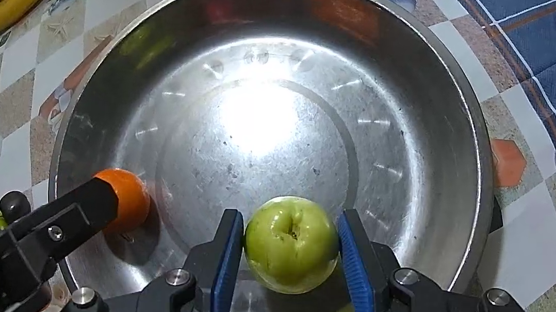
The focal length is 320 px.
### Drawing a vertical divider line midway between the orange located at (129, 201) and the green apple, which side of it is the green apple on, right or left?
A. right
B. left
A

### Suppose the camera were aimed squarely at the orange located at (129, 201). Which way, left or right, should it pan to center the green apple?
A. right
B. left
A

